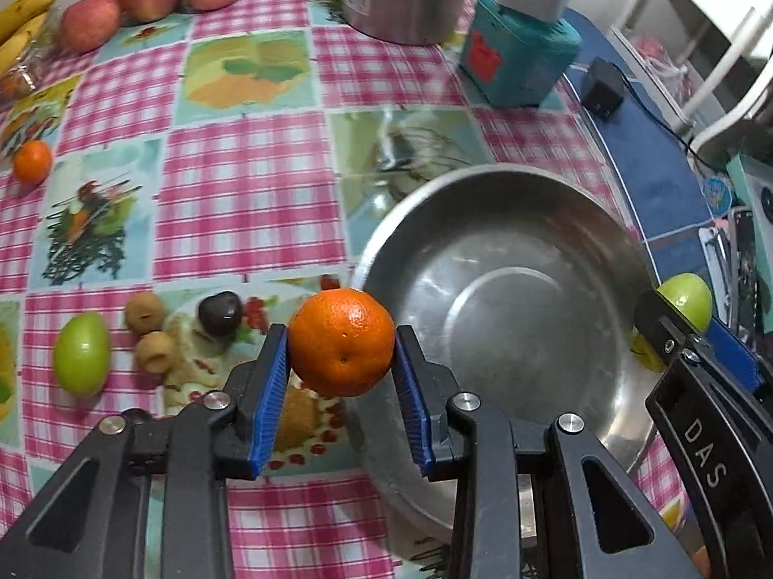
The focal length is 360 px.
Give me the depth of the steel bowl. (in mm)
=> Around 213 millimeters
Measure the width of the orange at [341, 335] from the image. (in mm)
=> Around 33 millimeters
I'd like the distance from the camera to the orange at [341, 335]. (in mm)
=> Around 101 millimeters
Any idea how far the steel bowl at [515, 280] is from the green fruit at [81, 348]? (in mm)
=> Around 268 millimeters
